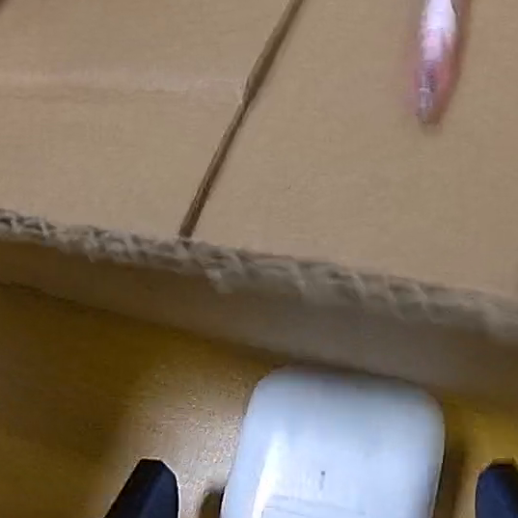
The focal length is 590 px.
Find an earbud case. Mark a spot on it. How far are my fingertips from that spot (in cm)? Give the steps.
Where the fingertips would meet: at (325, 473), depth ≈ 12.9 cm
Earbud case: at (335, 490), depth ≈ 10.4 cm
Ahead = object depth - fingertip depth = 10.4 - 12.9 = -2.5 cm
Right of the fingertips ≈ 0.2 cm
Down from the fingertips ≈ -0.4 cm
Distance = √(ahead² + right² + down²) = √((-2.5)² + 0.2² + (-0.4)²) = 2.5 cm
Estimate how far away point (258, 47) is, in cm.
16.0
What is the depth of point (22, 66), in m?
0.182
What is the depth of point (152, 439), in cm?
12.7
